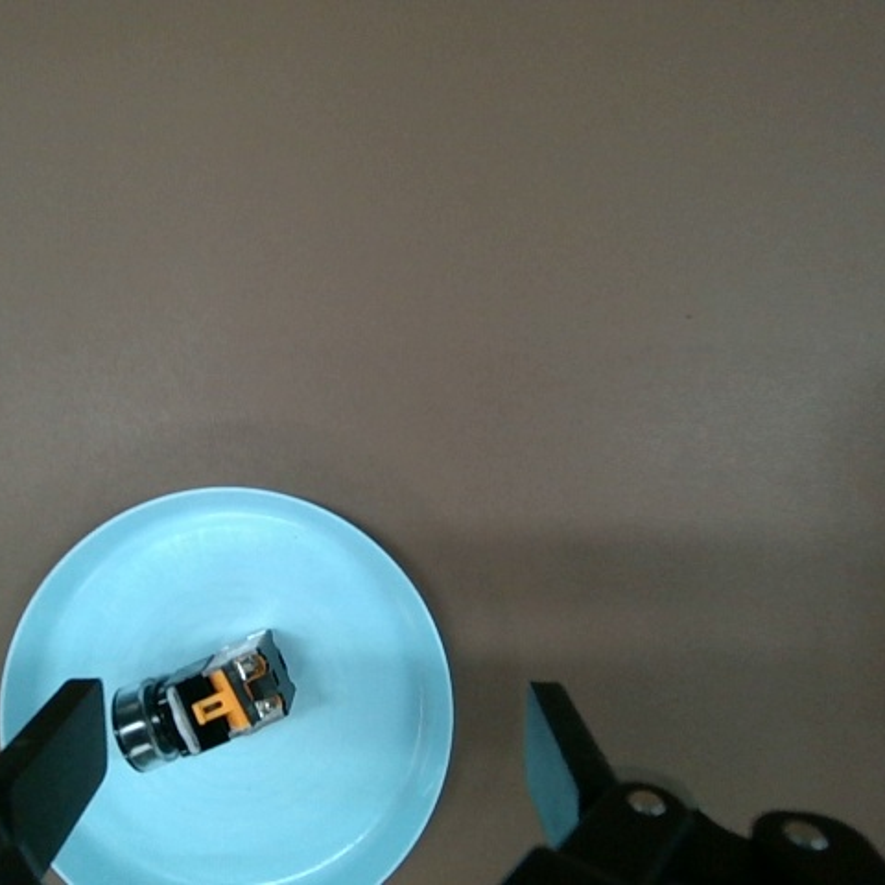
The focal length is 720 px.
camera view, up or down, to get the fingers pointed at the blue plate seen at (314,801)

down

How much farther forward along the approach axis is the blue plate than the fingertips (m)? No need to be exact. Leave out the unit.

0.13

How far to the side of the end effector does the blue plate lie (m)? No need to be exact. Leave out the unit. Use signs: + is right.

-0.01

